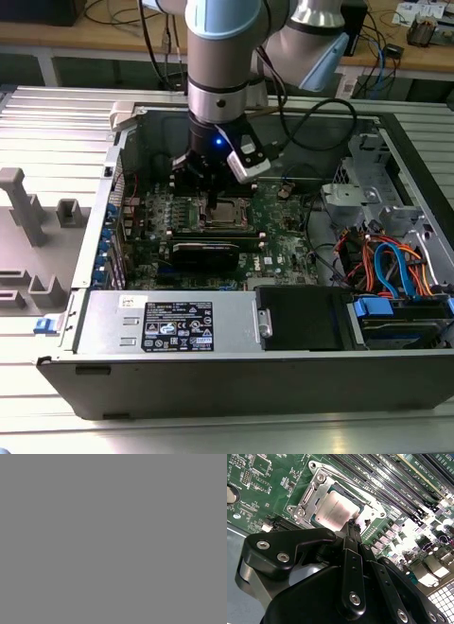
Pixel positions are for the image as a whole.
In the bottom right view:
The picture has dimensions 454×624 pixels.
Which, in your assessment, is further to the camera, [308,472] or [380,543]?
[380,543]

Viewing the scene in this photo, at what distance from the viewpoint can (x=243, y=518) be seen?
0.571 feet

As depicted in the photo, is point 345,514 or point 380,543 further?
point 380,543

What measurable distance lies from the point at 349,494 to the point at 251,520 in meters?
0.13

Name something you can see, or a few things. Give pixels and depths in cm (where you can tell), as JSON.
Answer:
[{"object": "cpu cover", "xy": [309, 497], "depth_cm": 15.3}, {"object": "thin wire locking lever", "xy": [344, 479]}]

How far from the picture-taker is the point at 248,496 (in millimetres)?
160

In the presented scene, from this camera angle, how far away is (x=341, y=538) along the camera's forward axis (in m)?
0.12

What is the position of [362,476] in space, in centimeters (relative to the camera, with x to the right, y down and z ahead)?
(2.3, -6.4, 14.5)

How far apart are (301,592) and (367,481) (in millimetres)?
128

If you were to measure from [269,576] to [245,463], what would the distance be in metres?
0.14

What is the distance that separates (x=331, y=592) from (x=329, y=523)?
0.351 feet

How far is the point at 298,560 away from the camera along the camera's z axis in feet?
0.31

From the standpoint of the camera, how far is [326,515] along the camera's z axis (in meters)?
0.16

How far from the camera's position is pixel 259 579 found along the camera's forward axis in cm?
6.6

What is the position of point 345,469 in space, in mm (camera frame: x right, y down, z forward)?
(6, -70, 142)

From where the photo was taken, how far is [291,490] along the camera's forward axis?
0.16 meters

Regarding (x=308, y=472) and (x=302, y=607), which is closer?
(x=302, y=607)

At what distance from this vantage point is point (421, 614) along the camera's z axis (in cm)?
7.9
